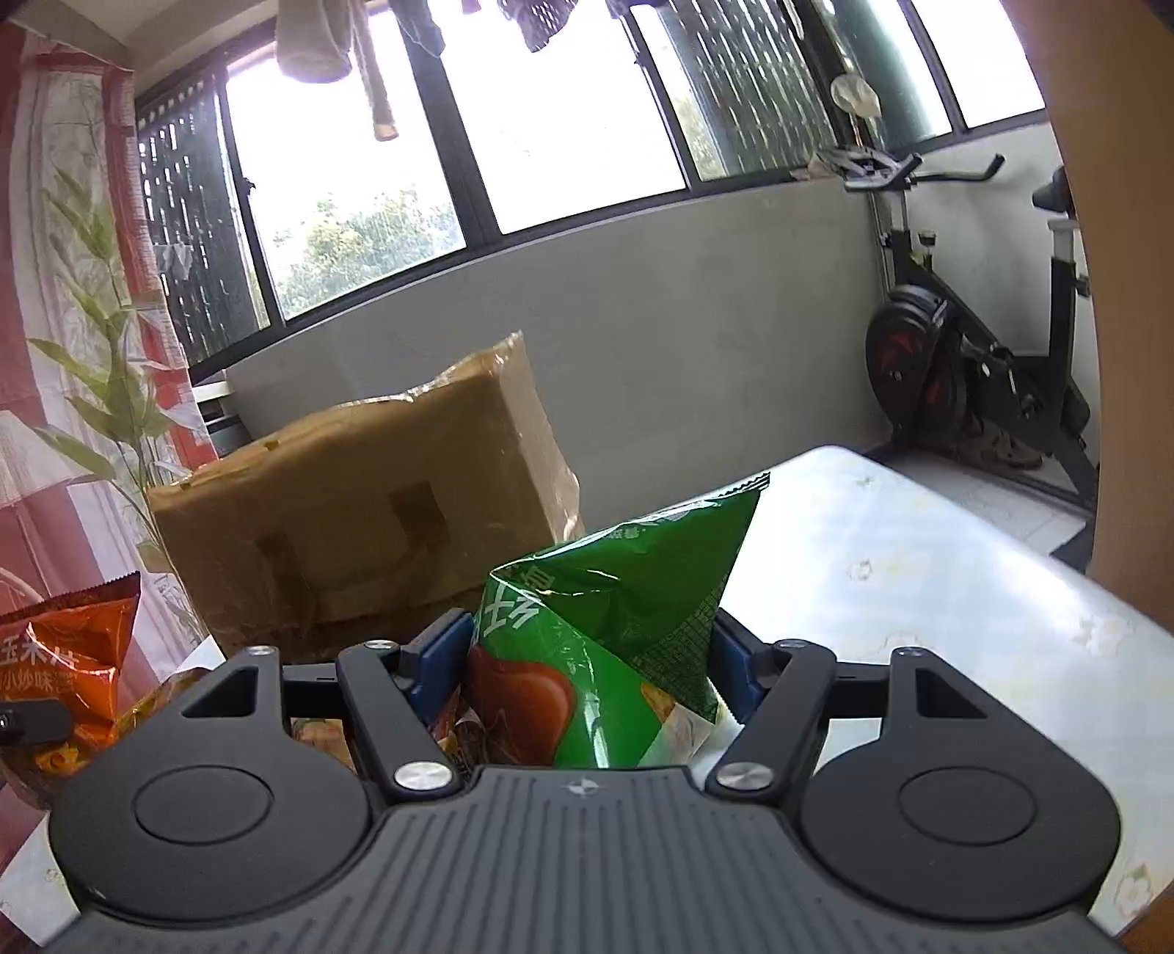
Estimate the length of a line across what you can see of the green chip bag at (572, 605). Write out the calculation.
Real span ≈ 5.2 cm
Opposite edges: (486, 586), (709, 635)
Span in the image = √((709 − 486)² + (635 − 586)²) = 228 px
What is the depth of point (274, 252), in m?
1.519
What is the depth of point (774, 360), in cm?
174.2
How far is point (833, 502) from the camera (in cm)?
48.9
